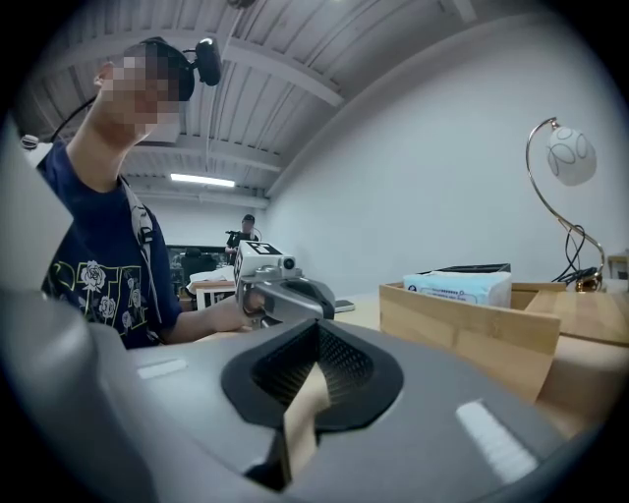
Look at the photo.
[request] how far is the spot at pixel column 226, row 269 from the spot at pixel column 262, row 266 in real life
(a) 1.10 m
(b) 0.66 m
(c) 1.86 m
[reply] (a)
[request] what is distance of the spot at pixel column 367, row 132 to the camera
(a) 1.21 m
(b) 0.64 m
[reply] (a)
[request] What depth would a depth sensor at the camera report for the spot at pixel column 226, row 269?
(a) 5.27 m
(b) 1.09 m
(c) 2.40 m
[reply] (b)
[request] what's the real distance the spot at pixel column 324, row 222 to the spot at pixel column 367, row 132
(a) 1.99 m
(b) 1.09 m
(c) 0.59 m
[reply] (b)
